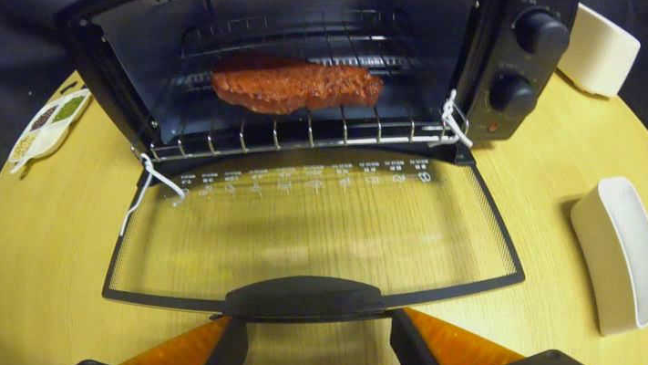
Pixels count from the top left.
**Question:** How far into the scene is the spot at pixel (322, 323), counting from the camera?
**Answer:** 16.7cm

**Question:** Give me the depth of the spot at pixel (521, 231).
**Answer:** 19.7cm

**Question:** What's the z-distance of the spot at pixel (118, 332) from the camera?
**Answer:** 16.0cm

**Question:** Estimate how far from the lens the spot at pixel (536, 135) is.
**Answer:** 26.0cm

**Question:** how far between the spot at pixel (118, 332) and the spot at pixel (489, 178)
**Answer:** 33.6cm

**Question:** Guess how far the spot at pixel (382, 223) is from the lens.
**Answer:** 20.6cm

